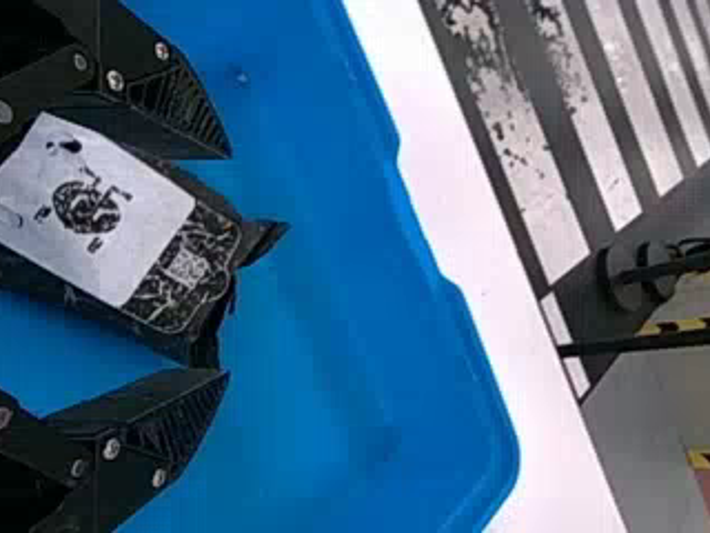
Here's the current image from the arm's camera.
Check which of pixel x=518, y=289 and pixel x=327, y=449 is farther from the camera.

pixel x=518, y=289

checking depth order, pixel x=622, y=438 or pixel x=582, y=43 nearer the camera?

pixel x=622, y=438

Is it pixel x=256, y=214 or pixel x=653, y=65 that's farther from the camera?

pixel x=653, y=65

Range to pixel x=371, y=454 in millimeters?

303 millimetres

Could you tell me how far apart pixel x=371, y=454 and pixel x=518, y=289 really are in millimeters?

209 millimetres

What's the 3D distance pixel x=256, y=214 to pixel x=327, y=449 in millimeters?

149 millimetres

